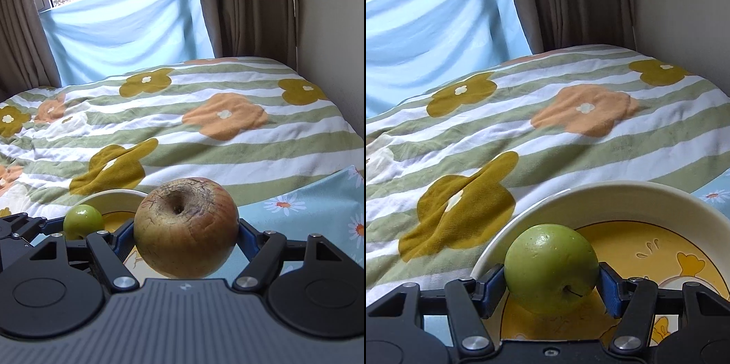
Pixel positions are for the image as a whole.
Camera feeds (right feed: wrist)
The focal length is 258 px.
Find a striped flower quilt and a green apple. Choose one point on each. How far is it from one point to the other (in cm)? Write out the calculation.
Striped flower quilt: at (486, 136), depth: about 63.8 cm
Green apple: at (552, 268), depth: about 12.3 cm
Difference across the image: about 27.7 cm
Depth difference = 63.8 - 12.3 = 51.5 cm
Straight-line distance = sqrt(difference across the image^2 + depth difference^2) = sqrt(27.7^2 + 51.5^2) = 58.5 cm
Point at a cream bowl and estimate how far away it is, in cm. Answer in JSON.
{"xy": [624, 198], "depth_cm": 19.1}
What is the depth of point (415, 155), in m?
0.654
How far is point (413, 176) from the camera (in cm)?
60.3
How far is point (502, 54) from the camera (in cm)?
119.4
